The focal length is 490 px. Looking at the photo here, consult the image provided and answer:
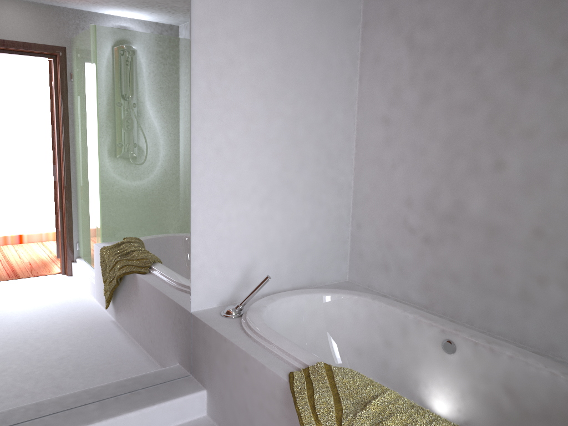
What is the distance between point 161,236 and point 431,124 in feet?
4.64

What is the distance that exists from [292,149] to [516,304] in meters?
1.31

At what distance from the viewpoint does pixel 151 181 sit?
85.7 inches

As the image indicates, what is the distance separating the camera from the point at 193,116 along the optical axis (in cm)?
227

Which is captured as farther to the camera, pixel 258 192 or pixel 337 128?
pixel 337 128

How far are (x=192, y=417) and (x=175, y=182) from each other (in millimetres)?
1098

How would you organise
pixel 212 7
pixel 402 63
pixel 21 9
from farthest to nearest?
pixel 402 63
pixel 212 7
pixel 21 9

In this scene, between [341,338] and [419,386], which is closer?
[419,386]

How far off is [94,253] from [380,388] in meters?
1.27

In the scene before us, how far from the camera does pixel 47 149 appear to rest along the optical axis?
1.91 m

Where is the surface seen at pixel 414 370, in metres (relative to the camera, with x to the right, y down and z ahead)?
(0.62, 0.76, 2.36)

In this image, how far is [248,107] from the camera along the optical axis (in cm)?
243

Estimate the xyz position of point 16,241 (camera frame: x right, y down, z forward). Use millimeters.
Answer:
(-1031, 108, 1895)

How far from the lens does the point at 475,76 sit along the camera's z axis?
223cm

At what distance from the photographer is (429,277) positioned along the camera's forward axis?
2513mm

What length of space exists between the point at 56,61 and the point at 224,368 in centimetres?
142

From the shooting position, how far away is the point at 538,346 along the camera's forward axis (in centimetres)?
207

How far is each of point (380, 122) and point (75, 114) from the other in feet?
5.13

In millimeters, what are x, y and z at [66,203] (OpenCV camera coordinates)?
(-875, -39, 1983)

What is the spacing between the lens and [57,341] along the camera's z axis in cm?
204

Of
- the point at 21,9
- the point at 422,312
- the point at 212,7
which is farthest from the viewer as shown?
the point at 422,312

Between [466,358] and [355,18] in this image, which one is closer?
[466,358]

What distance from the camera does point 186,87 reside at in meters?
2.21
